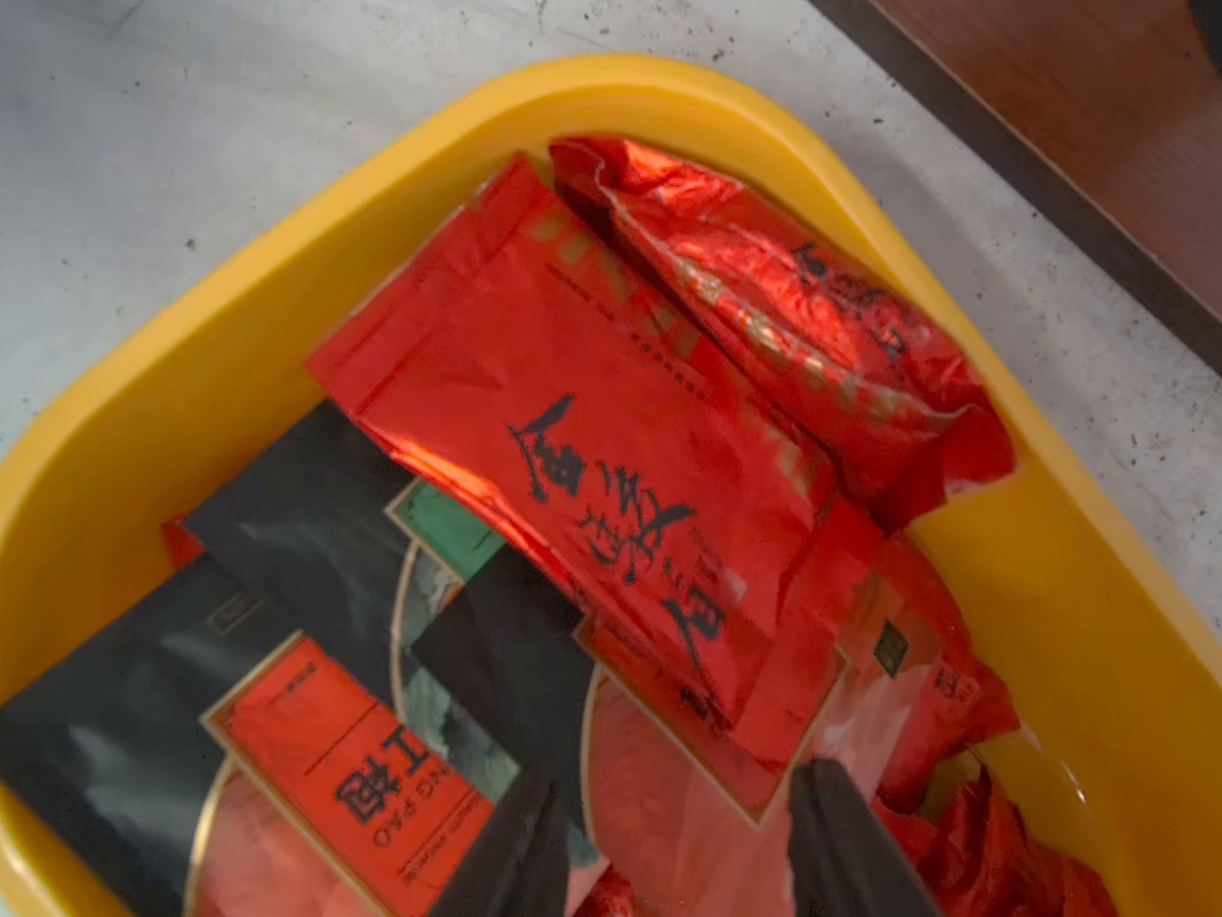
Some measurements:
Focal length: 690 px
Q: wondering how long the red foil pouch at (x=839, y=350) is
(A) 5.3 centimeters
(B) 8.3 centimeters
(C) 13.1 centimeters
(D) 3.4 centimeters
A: (B)
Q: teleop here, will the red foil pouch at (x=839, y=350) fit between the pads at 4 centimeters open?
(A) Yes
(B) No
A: (A)
